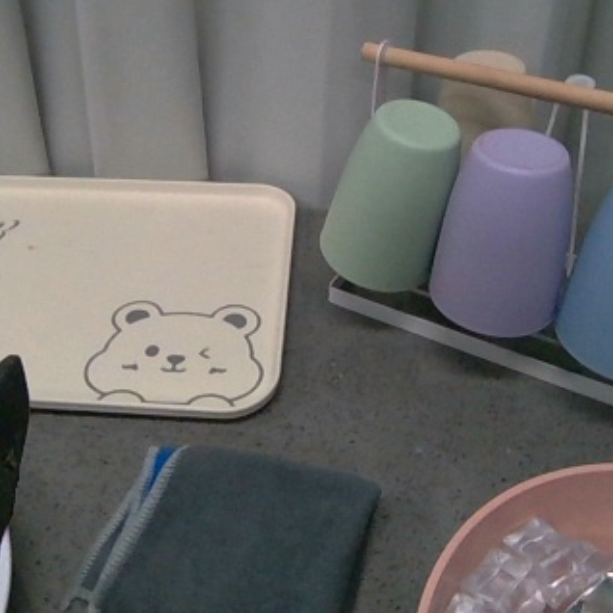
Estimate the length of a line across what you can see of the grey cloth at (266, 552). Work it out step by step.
True span ≈ 13.5 cm
Edges: (93, 552), (361, 552)
Span in pixels = 361 − 93 = 268 px
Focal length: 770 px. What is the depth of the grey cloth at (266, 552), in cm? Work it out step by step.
Depth = focal length × true span / span in pixels = 770 × 13.5 / 268 = 38.8 cm
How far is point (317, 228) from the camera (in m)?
0.659
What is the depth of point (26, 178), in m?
0.707
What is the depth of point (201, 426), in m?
0.466
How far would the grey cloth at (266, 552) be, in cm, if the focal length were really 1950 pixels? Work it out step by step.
Depth = focal length × true span / span in pixels = 1950 × 13.5 / 268 = 98.2 cm
